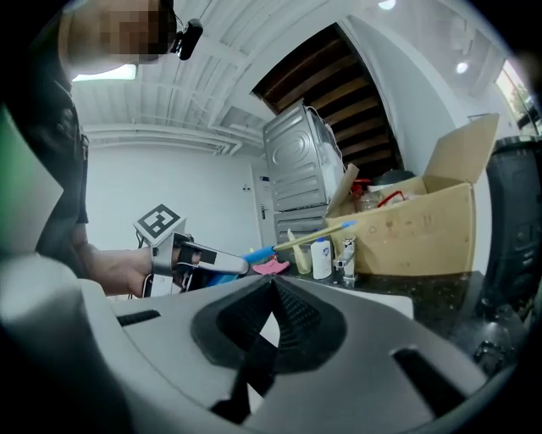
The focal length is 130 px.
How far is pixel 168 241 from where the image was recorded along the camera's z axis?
14.3 cm

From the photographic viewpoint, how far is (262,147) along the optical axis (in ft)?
9.057

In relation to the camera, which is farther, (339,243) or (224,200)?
(224,200)

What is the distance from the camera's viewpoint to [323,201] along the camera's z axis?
2.539 ft

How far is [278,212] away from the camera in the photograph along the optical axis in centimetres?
105.6

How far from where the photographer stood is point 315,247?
18.48 inches

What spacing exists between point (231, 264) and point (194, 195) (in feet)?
7.210

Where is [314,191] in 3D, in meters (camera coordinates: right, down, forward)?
(0.279, -0.145, 0.810)

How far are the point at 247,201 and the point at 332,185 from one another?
2082 mm

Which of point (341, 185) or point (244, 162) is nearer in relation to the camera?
point (341, 185)

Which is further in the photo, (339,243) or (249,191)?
(249,191)

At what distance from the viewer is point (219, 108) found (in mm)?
1276

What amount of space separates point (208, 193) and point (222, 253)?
2.242 meters

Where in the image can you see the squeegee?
(312, 236)

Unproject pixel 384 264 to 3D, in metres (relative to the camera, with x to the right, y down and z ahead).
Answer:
(0.399, 0.177, 0.348)

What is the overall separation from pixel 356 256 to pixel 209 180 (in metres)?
2.379

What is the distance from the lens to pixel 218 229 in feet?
7.124

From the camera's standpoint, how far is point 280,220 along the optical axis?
1046 mm
